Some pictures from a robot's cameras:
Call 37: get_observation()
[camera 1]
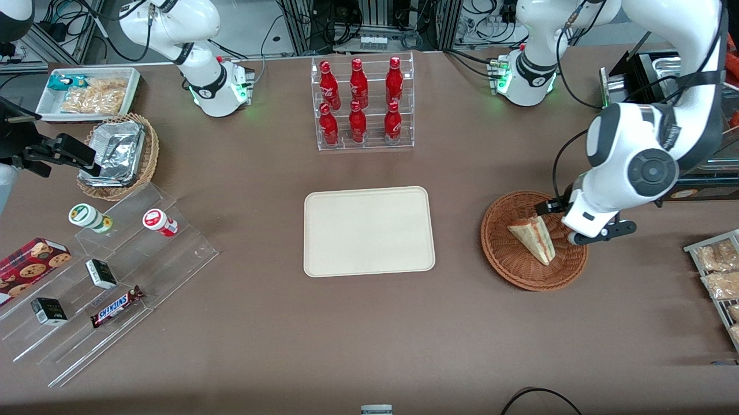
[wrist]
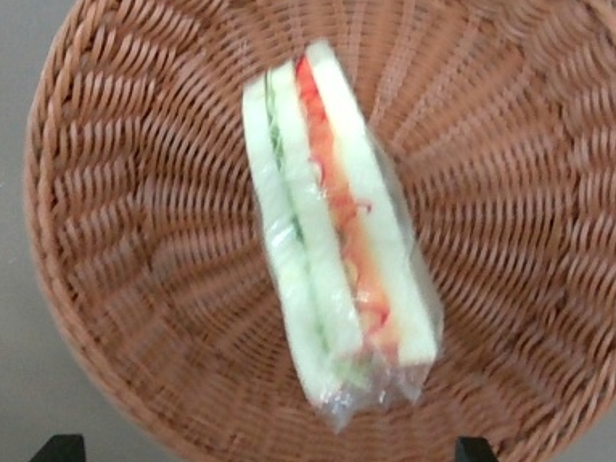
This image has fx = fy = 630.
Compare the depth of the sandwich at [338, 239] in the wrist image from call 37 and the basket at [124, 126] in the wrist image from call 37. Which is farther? the basket
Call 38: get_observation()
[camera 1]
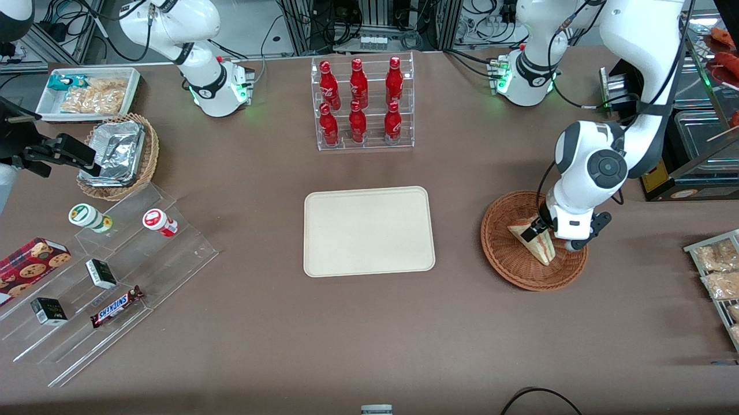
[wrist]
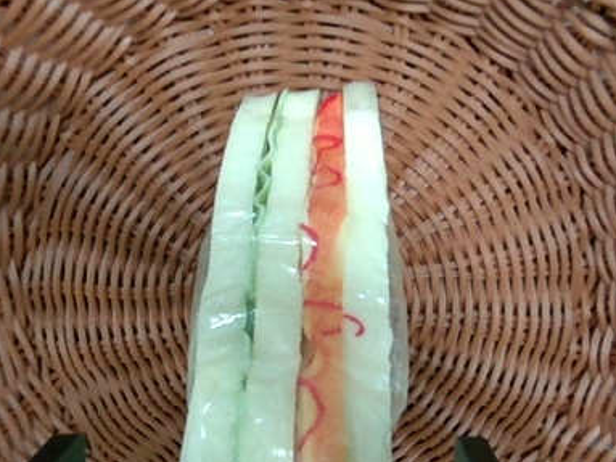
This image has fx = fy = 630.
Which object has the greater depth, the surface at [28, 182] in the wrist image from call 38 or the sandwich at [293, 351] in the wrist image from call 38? the surface at [28, 182] in the wrist image from call 38
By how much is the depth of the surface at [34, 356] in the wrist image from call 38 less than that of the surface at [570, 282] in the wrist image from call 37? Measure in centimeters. 4.9 centimetres
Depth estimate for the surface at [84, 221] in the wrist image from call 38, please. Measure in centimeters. 23.9 centimetres
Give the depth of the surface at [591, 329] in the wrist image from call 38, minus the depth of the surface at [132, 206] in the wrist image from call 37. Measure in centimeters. -8.9 centimetres
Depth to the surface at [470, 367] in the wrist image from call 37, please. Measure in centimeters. 32.3 centimetres
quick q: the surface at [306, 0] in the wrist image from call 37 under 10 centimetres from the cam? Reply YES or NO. NO
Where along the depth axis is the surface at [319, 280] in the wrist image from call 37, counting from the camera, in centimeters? 22.1 centimetres
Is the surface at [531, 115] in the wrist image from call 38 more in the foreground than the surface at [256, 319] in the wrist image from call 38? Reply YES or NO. NO
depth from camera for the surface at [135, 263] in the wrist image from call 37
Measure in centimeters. 32.9 centimetres
